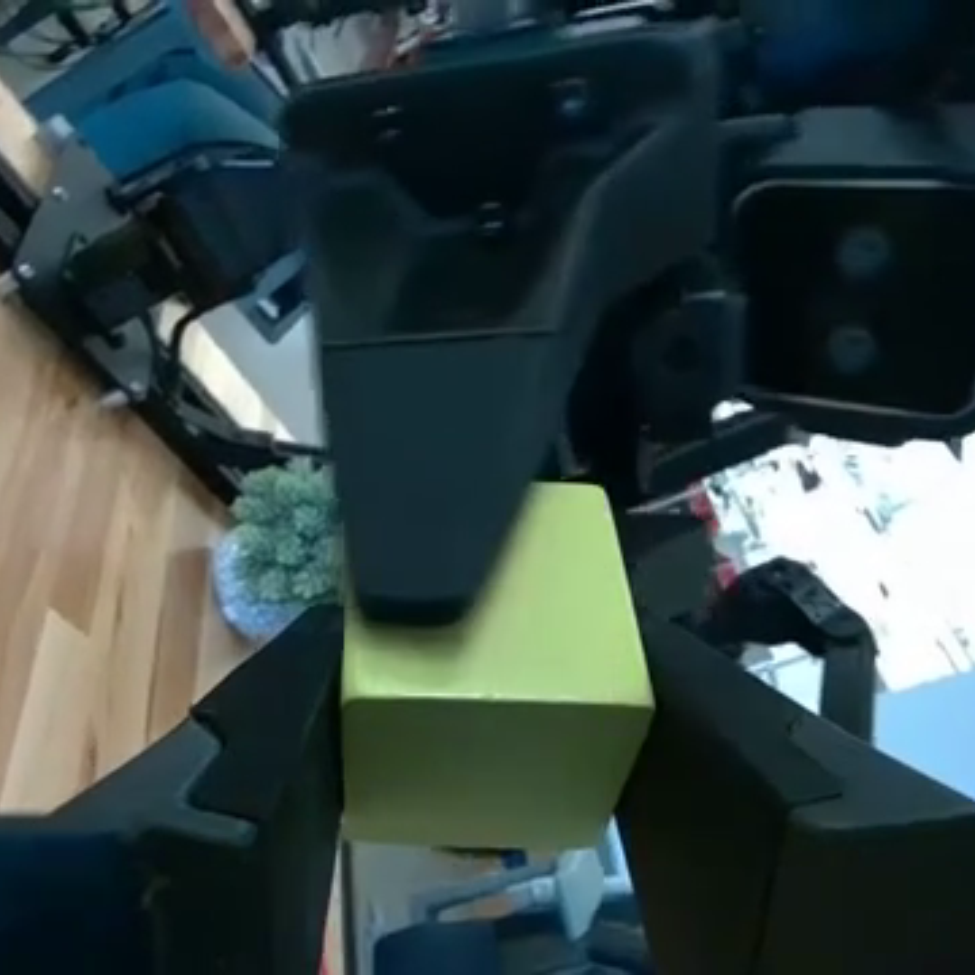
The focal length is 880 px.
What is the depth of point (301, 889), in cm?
7.3
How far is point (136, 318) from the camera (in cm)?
59.2
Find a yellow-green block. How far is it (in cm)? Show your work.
Pixel: (491, 705)
Opposite edges: (345, 667), (645, 667)
Size in the image = 645 - 345 = 300 px
Real size ~ 2.9 cm
Distance = focal length * real size / size in the image = 880 * 2.9 / 300 = 8.5 cm
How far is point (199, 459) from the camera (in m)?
0.67
